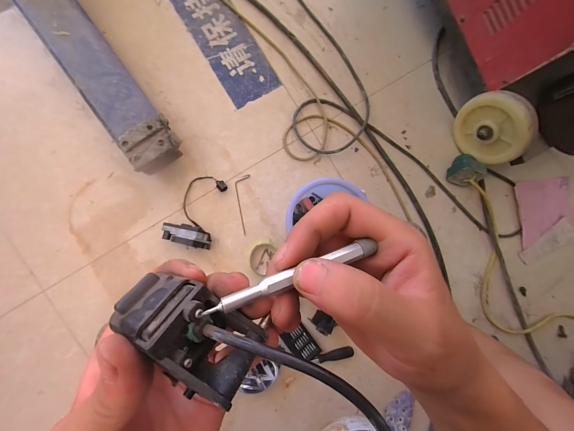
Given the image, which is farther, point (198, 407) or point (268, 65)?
point (268, 65)

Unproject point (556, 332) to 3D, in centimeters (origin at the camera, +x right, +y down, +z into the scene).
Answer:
(81.1, 35.2, 75.5)

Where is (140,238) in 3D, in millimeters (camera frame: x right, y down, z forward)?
(-380, 60, 649)

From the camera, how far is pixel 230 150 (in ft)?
2.24

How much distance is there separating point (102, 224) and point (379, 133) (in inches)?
31.23

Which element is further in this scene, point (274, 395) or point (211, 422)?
point (274, 395)

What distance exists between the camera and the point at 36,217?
0.63m

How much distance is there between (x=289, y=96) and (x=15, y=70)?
2.301 ft

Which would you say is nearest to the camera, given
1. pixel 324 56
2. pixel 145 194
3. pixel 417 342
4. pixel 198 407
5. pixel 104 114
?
pixel 417 342

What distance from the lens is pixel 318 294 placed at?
4.09 inches

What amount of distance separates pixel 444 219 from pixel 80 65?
3.379 ft

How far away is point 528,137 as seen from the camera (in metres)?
0.60

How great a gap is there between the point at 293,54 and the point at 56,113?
64.4 centimetres

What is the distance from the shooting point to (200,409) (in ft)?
0.47

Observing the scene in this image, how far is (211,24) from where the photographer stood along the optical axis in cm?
69.6

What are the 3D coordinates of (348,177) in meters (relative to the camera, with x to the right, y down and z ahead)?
(0.179, -0.111, 0.731)

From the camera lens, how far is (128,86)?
0.58m

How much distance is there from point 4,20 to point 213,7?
524mm

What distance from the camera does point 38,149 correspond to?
2.069 ft

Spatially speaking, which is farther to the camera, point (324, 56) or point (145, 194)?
point (324, 56)

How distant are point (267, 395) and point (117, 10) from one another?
110.7cm

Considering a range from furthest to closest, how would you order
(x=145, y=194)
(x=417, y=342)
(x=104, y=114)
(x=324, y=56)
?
(x=324, y=56) → (x=145, y=194) → (x=104, y=114) → (x=417, y=342)

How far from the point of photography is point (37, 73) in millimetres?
639
